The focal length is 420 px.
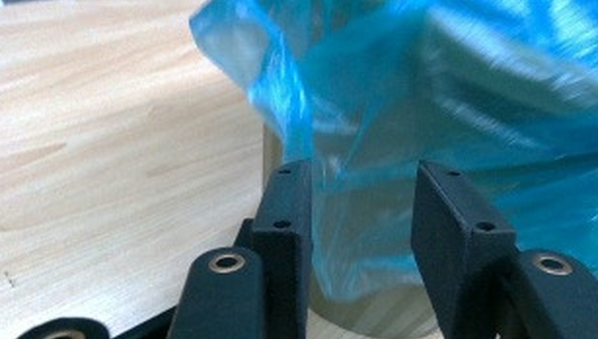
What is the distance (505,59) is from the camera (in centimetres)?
11.2

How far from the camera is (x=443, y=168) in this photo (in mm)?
96

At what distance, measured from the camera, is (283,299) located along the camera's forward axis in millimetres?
76

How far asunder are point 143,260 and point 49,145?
118 mm

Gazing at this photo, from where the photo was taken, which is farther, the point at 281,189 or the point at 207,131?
the point at 207,131

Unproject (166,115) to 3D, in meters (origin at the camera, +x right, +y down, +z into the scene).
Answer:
(-0.105, -0.043, 0.345)

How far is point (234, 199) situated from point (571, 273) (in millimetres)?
253

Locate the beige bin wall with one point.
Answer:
[371, 316]

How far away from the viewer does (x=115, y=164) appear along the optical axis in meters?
0.30

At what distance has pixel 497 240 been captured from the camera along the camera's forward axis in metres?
0.07

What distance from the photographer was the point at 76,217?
270 millimetres

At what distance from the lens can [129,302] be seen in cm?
23.9

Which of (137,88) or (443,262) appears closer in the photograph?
(443,262)

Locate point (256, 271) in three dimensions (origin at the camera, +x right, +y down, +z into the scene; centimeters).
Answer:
(-0.7, 1.7, 6.8)

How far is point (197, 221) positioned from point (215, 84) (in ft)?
0.48

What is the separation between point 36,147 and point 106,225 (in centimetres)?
8.5

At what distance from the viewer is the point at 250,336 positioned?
55 millimetres

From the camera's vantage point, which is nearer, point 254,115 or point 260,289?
point 260,289
